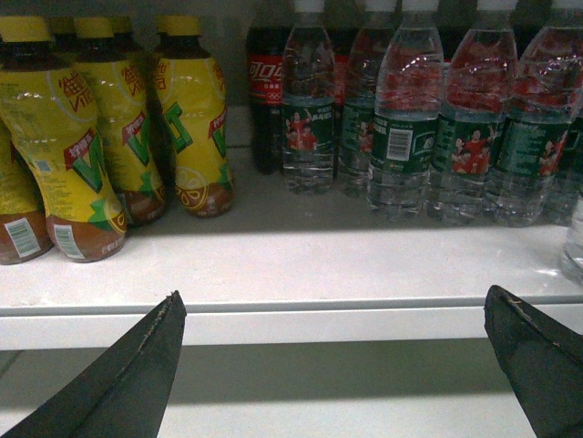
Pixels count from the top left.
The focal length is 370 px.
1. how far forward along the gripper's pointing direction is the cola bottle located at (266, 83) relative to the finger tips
16.2 inches
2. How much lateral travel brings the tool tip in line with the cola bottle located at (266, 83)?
Left by 1.9 inches
